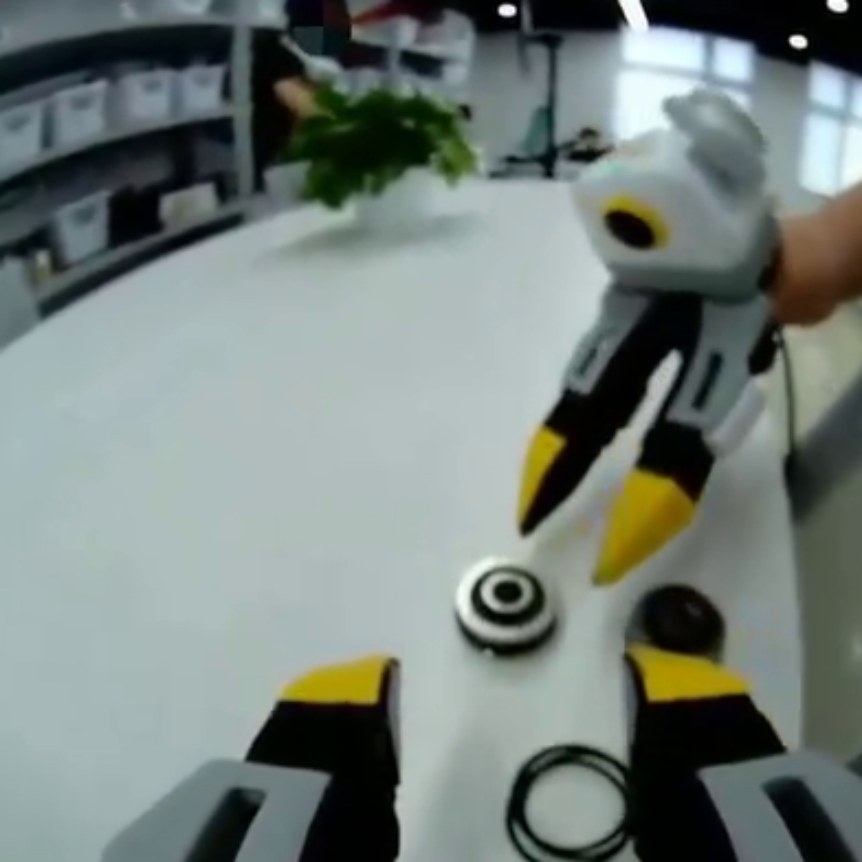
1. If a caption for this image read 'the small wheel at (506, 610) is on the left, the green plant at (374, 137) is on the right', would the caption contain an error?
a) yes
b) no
a) yes
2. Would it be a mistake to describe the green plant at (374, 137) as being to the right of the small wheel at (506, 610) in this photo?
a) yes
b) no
a) yes
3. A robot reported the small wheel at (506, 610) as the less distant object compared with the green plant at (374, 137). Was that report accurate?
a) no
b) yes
b) yes
